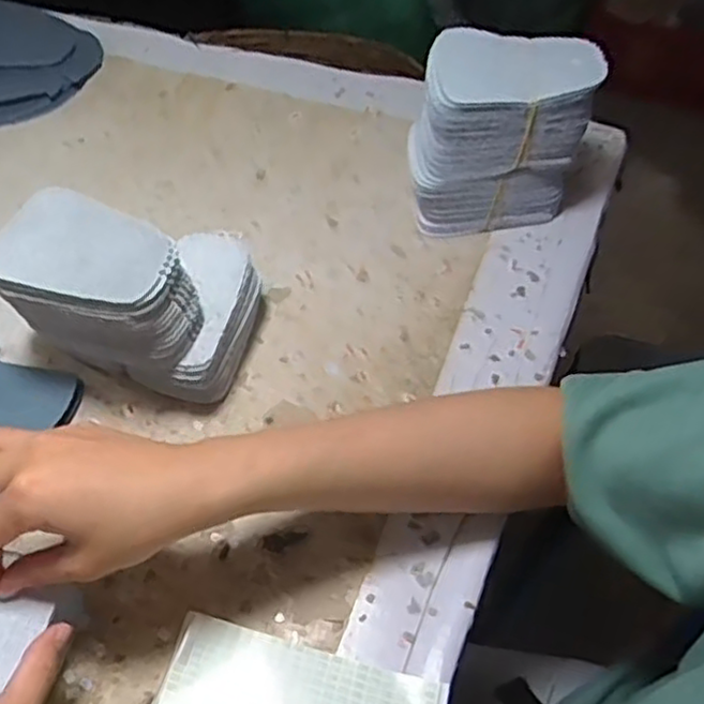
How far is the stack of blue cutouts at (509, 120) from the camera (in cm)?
51.3
